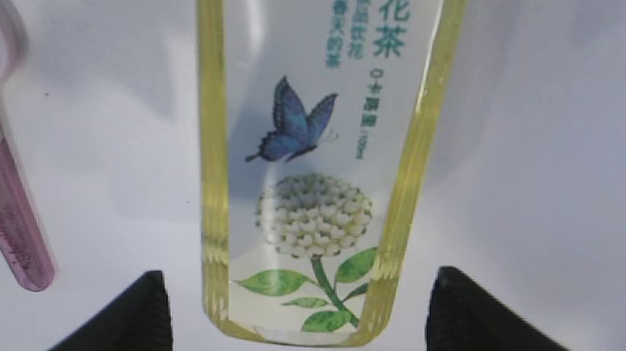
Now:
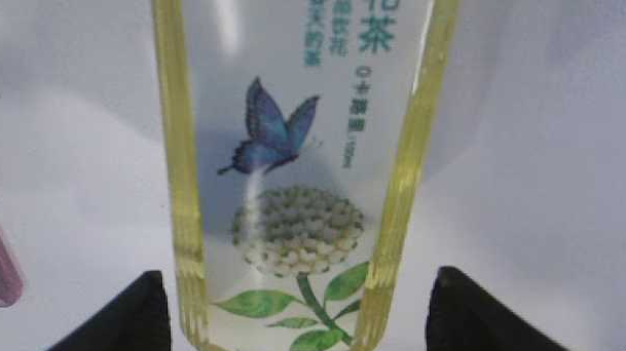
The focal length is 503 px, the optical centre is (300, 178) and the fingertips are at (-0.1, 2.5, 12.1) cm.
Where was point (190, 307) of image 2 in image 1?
[213, 290]
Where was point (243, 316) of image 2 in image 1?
[261, 294]
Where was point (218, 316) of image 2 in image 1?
[238, 294]
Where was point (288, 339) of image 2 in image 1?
[300, 318]
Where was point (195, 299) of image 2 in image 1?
[219, 282]
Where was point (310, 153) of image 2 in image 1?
[327, 144]
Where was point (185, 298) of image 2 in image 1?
[209, 282]
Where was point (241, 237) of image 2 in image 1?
[263, 219]
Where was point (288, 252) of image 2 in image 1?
[304, 235]
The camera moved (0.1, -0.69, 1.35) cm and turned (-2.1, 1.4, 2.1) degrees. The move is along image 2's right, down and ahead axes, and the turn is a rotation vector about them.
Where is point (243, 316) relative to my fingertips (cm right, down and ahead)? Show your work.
Same point in image 1: (261, 294)
Lens distortion: small
Corrected for the turn = (261, 294) rotated by (2.1, -1.4, -2.1) degrees = (253, 277)
Shift in y = 277 - 316 = -39 px
Pixels from centre = 277 - 178 = 99 px
Depth = (focal length · move down - pixels from centre · move ahead) / shift = (503 · (-0.69) - 99 · 1.35) / (-39) = (-347.07 - 133.65) / (-39) = -480.72 / (-39) = 12.3 cm
Right of the camera = (x - centre x) · depth / focal length = (243 - 300) · 12.3 / 503 = -1.4 cm
Down from the camera = (y - centre y) · depth / focal length = (316 - 178) · 12.3 / 503 = 3.4 cm
Offset = (right, down, depth) - fingertips = (-1.4, 3.4, 12.3) - (-0.1, 2.5, 12.1) = (-1.3, 0.9, 0.2) cm
Would closing now pinch that exact spot? yes
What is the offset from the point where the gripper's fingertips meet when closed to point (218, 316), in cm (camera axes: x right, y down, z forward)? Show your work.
Same point in image 1: (238, 294)
Lens distortion: small
Corrected for the turn = (238, 294) rotated by (2.1, -1.4, -2.1) degrees = (230, 277)
Shift in y = 277 - 316 = -39 px
Pixels from centre = 277 - 178 = 99 px
Depth = (focal length · move down - pixels from centre · move ahead) / shift = (503 · (-0.69) - 99 · 1.35) / (-39) = (-347.07 - 133.65) / (-39) = -480.72 / (-39) = 12.3 cm
Right of the camera = (x - centre x) · depth / focal length = (218 - 300) · 12.3 / 503 = -2.0 cm
Down from the camera = (y - centre y) · depth / focal length = (316 - 178) · 12.3 / 503 = 3.4 cm
Offset = (right, down, depth) - fingertips = (-2.0, 3.4, 12.3) - (-0.1, 2.5, 12.1) = (-1.9, 0.9, 0.2) cm
Would closing now pinch that exact spot? yes
